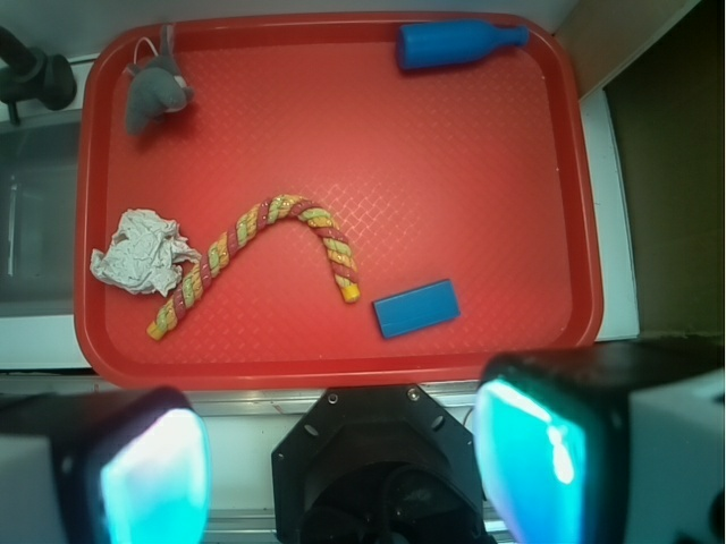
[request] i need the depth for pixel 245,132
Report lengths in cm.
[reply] 30 cm
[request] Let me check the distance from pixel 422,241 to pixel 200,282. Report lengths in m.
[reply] 0.17 m
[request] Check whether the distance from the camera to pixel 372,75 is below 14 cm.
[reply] no
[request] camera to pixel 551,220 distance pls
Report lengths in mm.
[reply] 295 mm
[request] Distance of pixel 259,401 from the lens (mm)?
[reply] 280 mm
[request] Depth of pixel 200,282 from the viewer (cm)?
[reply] 27 cm
